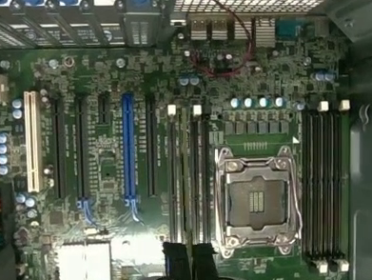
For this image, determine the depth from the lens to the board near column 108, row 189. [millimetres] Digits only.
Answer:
337
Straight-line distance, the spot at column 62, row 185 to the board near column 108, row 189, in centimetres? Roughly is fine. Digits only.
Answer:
4
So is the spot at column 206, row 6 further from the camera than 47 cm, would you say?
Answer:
no
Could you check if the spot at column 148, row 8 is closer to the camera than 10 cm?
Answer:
no
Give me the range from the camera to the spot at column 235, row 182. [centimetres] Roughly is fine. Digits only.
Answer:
35
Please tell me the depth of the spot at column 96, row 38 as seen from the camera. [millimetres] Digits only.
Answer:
293
